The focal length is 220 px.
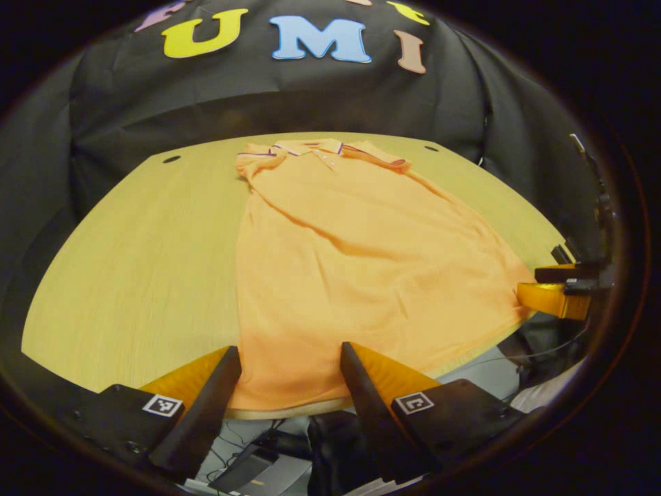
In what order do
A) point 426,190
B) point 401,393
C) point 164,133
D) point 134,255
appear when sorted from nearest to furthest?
point 401,393, point 134,255, point 426,190, point 164,133

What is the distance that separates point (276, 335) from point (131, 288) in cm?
17.7

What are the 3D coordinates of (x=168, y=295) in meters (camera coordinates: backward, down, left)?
(-0.168, 0.053, 0.156)

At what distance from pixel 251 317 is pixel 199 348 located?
0.054 meters

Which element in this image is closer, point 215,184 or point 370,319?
point 370,319

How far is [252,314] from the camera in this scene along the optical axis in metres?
0.166

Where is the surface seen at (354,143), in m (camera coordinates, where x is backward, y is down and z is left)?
(-0.477, -0.284, -0.069)

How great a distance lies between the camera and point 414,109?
0.606 m

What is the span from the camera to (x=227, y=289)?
18.4cm

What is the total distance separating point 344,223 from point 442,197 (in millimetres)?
220

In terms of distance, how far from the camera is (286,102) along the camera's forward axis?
0.562 meters

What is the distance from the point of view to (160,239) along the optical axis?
0.225m

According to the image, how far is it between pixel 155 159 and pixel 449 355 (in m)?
0.844

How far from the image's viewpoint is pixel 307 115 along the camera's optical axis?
0.616m

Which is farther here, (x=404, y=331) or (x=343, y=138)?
(x=343, y=138)

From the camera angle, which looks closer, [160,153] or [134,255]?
[134,255]

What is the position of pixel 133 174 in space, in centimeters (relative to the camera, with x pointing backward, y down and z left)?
(-40.4, -25.1, 54.3)

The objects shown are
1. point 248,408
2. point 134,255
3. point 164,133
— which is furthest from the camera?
point 164,133

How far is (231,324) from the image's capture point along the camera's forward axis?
15.8 centimetres

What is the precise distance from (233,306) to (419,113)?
868mm

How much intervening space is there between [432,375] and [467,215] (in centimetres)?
29.1

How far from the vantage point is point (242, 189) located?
0.324 metres

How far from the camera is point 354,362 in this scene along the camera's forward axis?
118 mm
